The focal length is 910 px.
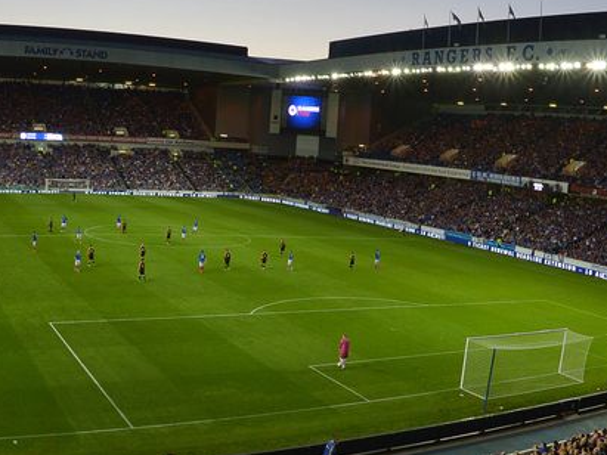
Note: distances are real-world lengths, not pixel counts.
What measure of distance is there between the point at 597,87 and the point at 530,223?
10.4m

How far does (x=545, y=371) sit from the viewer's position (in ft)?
108

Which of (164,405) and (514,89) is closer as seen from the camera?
(164,405)

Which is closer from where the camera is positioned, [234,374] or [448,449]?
[448,449]

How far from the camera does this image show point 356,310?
41029mm

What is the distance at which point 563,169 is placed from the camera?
69.8 m

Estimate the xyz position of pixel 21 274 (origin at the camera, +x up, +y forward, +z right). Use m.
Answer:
(-2.35, 44.66, -14.11)

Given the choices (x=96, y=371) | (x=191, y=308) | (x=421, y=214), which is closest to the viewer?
(x=96, y=371)

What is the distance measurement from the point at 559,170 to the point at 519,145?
727 centimetres

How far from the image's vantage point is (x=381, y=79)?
254 feet

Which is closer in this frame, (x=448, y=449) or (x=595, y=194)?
(x=448, y=449)

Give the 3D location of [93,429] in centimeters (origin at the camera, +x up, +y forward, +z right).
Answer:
(-555, 2446, -577)

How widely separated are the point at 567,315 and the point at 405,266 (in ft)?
41.5

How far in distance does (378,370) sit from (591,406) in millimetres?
7157

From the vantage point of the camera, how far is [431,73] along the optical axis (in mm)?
68588

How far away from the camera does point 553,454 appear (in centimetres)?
1955

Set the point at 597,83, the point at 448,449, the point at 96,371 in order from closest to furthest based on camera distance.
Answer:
the point at 448,449, the point at 96,371, the point at 597,83

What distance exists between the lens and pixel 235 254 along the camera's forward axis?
54.3 meters

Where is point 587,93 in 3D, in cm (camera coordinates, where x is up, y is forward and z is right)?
(979, 6854, 2090)

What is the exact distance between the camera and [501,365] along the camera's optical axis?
33118mm

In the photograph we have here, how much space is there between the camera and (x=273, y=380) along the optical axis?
30.0 meters

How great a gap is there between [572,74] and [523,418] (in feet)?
127

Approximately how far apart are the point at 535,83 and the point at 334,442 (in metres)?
49.8
